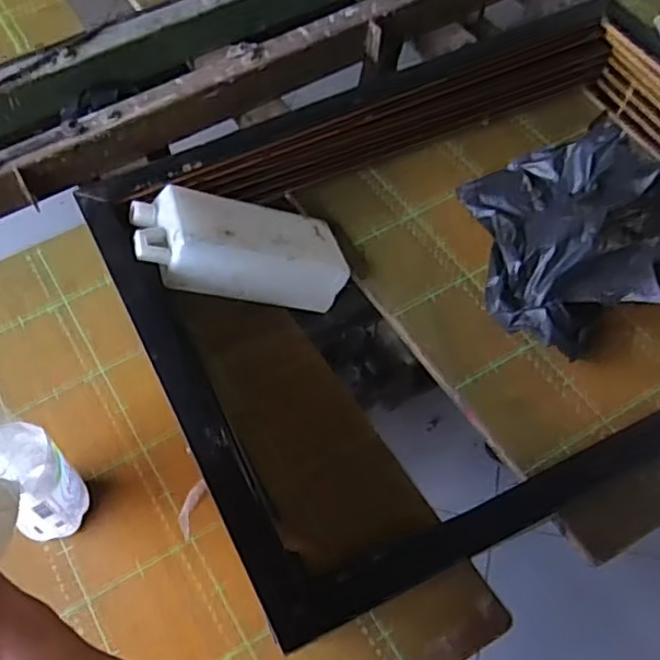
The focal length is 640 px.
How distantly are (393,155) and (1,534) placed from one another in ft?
1.99

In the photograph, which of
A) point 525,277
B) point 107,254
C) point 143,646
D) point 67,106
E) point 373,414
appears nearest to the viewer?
point 143,646

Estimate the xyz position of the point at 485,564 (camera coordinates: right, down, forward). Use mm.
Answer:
(406, 637, 1681)

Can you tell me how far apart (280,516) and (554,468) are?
254 millimetres

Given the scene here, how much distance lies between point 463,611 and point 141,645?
269 millimetres

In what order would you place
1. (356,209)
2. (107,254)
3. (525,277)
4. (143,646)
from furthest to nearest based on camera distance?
(356,209)
(525,277)
(107,254)
(143,646)

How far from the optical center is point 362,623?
0.51 m

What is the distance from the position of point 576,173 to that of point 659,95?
7.03 inches

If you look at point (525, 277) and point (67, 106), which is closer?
point (525, 277)

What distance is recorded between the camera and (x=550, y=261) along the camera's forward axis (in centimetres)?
63.9

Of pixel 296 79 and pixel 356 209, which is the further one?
pixel 296 79

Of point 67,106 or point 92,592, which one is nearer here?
point 92,592

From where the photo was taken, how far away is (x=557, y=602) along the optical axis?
62.21 inches

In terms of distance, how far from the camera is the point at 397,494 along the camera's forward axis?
1.833ft

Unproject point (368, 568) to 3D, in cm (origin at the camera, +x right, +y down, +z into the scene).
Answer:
(2.5, 17.0, 43.4)

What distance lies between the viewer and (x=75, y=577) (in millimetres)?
514

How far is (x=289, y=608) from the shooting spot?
41.7cm

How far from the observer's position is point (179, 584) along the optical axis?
516 millimetres

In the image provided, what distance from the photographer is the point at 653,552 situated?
145.5 cm

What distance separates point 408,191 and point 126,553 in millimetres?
504

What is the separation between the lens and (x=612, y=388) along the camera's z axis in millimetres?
635

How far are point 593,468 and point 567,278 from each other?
179 millimetres

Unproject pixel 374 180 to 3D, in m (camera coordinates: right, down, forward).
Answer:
(0.046, -0.169, 0.786)
